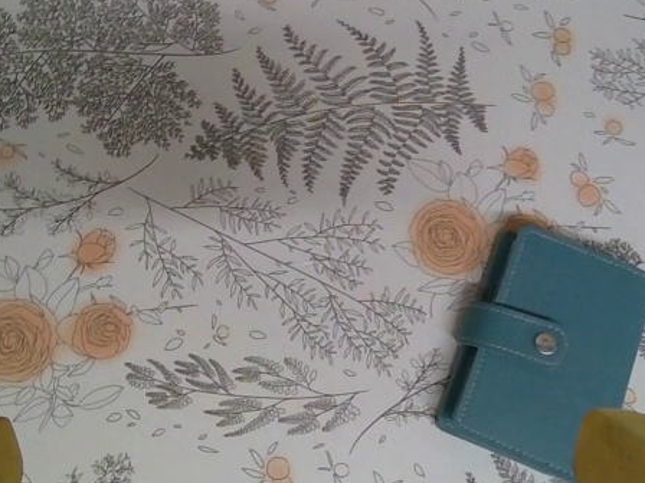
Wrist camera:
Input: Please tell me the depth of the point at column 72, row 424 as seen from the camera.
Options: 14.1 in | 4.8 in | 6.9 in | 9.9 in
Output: 9.9 in
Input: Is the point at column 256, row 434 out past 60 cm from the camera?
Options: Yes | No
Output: No
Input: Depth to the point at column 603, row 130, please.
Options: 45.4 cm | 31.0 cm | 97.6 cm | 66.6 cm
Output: 31.0 cm
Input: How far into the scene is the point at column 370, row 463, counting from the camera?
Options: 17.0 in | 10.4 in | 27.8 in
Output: 10.4 in
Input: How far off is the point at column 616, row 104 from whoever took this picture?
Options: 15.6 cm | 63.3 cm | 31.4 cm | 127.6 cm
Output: 31.4 cm
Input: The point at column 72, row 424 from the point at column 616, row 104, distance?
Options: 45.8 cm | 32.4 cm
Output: 32.4 cm
